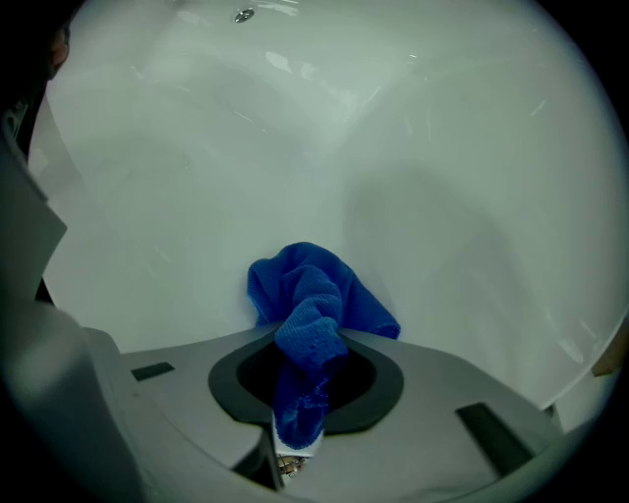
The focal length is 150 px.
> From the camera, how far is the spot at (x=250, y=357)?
~2.4 inches
